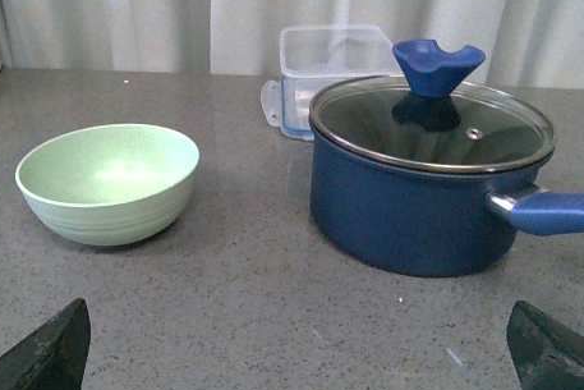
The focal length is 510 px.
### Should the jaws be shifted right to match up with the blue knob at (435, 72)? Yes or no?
Yes

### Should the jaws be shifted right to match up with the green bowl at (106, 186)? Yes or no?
No

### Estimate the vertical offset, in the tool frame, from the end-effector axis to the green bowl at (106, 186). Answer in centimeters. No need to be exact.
14 down

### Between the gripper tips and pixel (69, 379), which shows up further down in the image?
Pixel (69, 379)

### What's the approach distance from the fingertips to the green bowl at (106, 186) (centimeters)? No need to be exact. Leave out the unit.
31

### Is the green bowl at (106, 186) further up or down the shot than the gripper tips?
Up

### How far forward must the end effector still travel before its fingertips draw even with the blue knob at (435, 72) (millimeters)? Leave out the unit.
258

